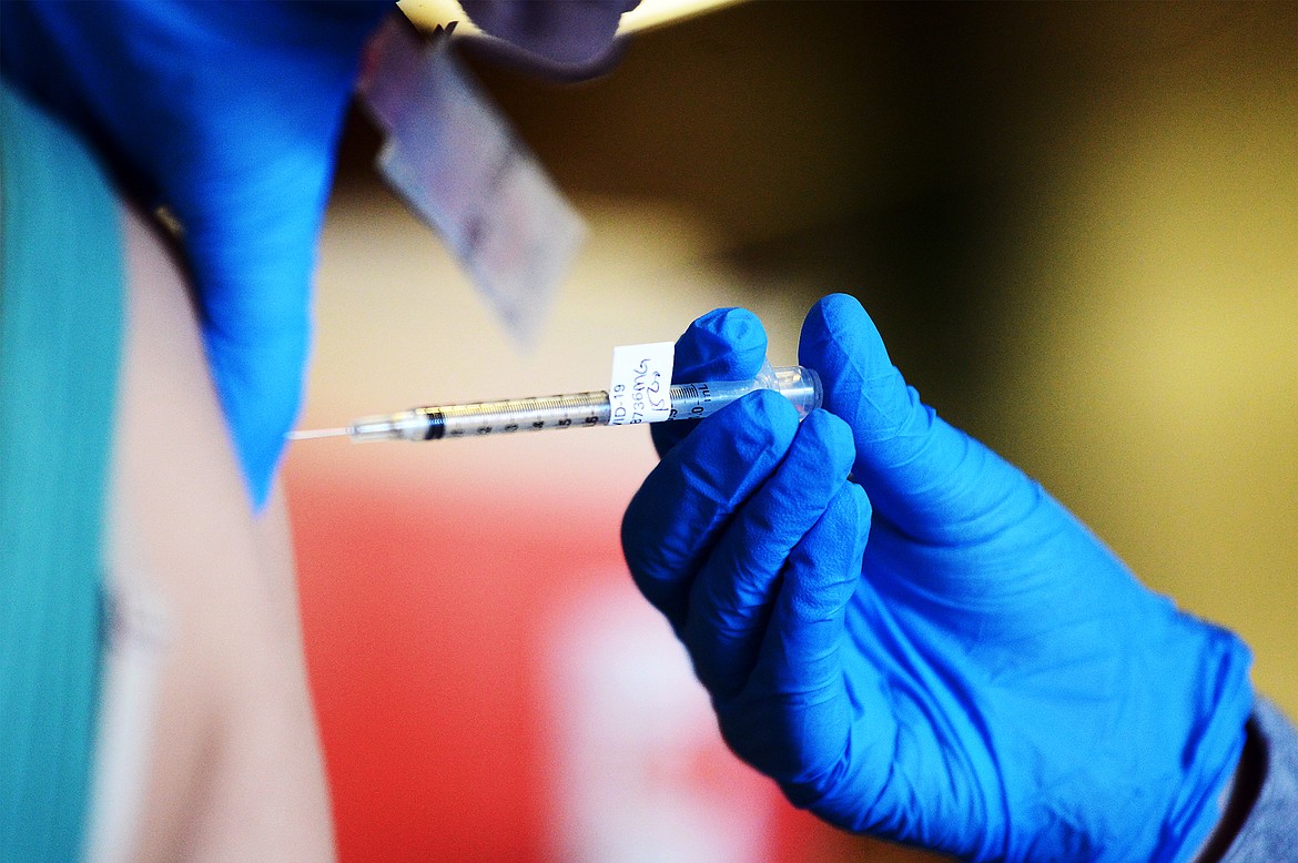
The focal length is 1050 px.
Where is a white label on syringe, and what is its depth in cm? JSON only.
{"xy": [641, 383], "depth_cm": 18.8}
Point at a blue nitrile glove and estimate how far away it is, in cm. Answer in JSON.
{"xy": [924, 623], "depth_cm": 25.8}
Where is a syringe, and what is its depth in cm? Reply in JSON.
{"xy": [569, 407], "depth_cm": 18.9}
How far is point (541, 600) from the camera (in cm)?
30.8
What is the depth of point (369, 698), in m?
0.28
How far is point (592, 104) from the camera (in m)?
0.34
